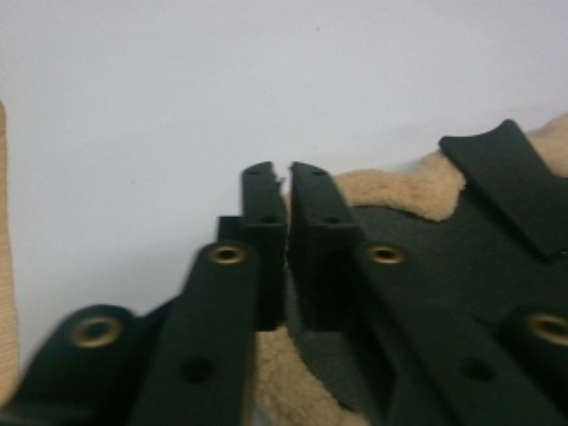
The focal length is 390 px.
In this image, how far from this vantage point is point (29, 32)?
254mm

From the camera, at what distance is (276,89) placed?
0.255 m

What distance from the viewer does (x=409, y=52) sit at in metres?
0.304

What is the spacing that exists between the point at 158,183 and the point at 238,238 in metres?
0.127

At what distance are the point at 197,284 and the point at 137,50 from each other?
244 mm

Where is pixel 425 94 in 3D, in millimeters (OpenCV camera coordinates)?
(98, -83, 276)

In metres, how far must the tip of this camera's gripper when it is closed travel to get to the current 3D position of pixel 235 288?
0.044

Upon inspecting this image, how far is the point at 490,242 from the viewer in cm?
18.2

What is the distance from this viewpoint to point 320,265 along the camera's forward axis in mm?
86

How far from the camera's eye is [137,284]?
0.545 feet

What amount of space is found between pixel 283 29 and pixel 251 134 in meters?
0.120

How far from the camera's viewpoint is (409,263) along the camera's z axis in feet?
0.252

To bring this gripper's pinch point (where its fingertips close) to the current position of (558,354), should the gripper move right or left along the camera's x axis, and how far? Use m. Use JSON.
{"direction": "right", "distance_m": 0.042}

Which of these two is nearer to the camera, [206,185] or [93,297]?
[93,297]

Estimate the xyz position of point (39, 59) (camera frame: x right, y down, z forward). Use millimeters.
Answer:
(-160, -101, 240)

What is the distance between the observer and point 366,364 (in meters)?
0.073

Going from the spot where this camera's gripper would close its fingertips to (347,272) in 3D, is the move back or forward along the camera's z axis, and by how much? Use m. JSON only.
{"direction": "back", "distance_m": 0.026}

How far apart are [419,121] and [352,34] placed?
102 mm

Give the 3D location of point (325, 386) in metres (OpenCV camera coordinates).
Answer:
(0.014, 0.061, 0.136)

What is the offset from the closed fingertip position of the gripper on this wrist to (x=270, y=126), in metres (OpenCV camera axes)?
(-0.006, -0.048, 0.126)

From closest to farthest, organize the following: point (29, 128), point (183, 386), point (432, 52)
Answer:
1. point (183, 386)
2. point (29, 128)
3. point (432, 52)

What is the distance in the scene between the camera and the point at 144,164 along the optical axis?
20.4 centimetres

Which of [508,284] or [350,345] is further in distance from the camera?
[508,284]

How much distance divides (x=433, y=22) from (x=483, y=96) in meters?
0.098

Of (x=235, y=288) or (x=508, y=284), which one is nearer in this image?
(x=235, y=288)

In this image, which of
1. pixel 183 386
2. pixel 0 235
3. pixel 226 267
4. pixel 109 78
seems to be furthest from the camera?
pixel 109 78

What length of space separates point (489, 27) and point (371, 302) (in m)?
0.368
